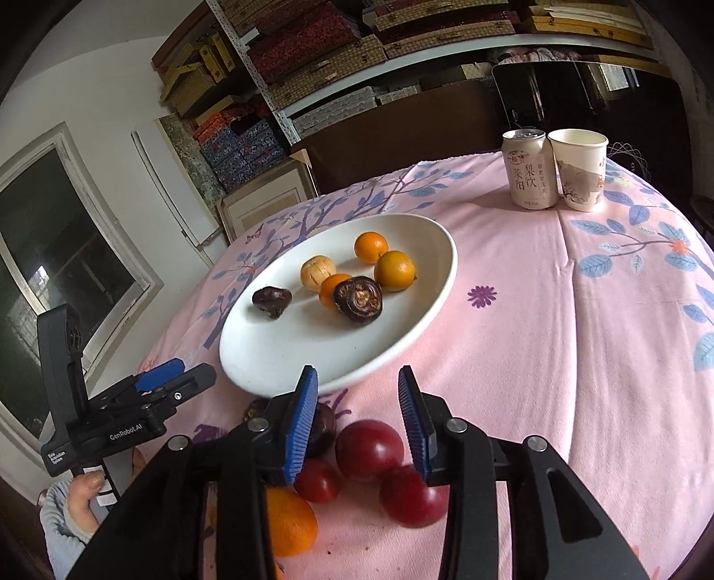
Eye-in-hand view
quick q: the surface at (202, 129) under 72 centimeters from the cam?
no
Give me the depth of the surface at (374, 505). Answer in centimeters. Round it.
13 centimeters, roughly.
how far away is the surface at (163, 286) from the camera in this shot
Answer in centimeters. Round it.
Roughly 115 centimeters.
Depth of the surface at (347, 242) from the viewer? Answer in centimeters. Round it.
Depth: 35 centimeters.
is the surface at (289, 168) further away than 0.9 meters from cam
yes
